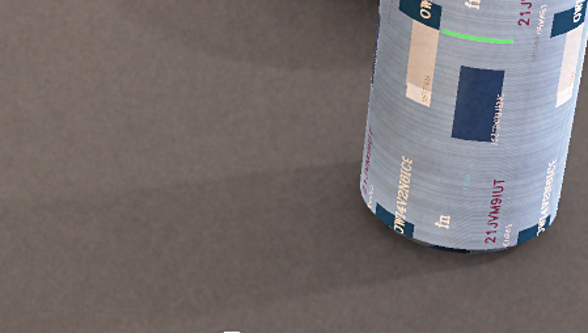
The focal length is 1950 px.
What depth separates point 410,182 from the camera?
27.75 inches

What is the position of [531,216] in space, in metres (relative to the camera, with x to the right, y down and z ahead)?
(0.087, 0.018, 0.714)

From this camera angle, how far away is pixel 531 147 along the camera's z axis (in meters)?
0.694

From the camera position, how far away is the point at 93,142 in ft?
2.511

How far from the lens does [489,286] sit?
70.4 cm

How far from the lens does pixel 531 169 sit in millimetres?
700

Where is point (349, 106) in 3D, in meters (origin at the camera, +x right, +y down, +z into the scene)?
(0.023, -0.025, 0.803)

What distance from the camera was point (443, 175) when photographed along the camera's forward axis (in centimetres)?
69.6

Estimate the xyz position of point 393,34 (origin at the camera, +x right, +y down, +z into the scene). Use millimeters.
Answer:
(35, -46, 686)

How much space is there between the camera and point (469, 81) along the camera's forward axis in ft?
2.213

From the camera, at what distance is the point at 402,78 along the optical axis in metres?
0.688

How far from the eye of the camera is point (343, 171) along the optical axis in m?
0.761
